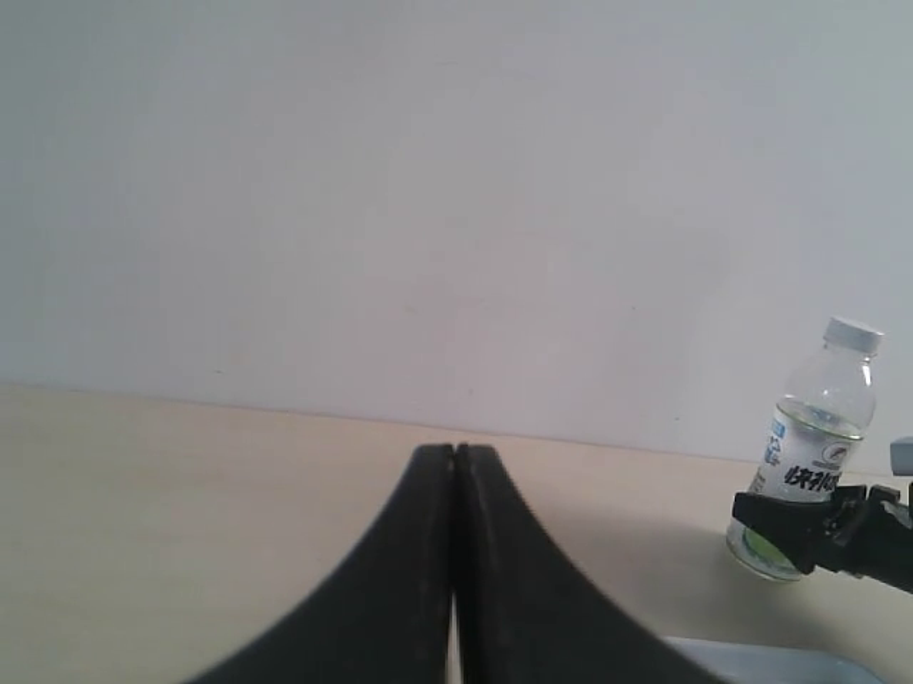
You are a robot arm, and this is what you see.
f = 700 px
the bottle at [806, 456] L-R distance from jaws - Right: 0.240 m.
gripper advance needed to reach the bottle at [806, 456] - 0.318 m.
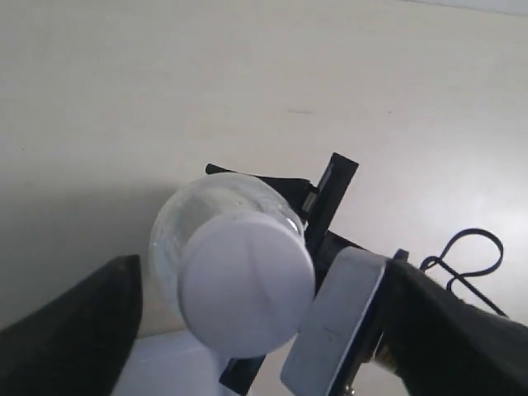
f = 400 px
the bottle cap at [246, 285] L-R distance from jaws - Left: 0.006 m.
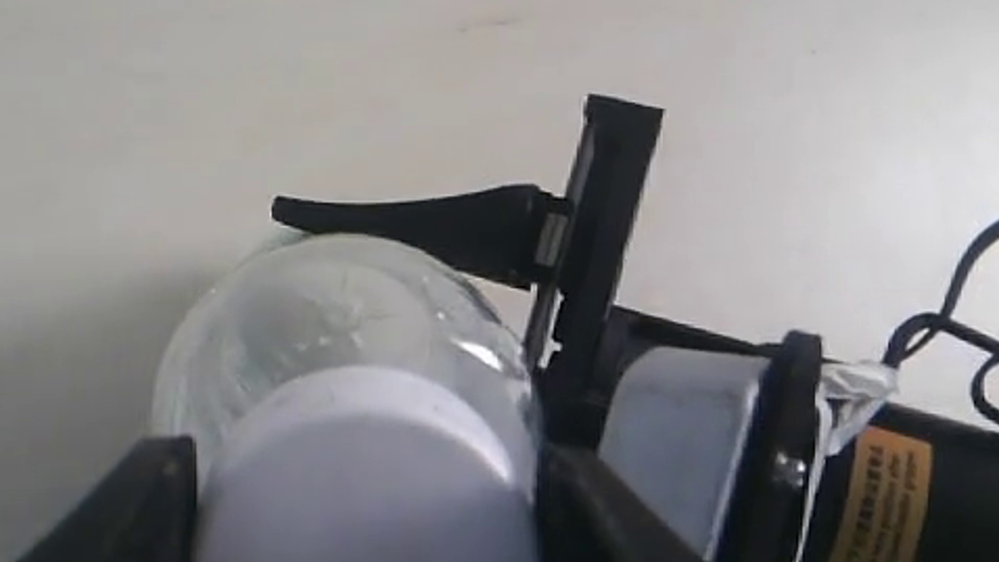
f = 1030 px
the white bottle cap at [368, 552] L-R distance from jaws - Left: 0.001 m.
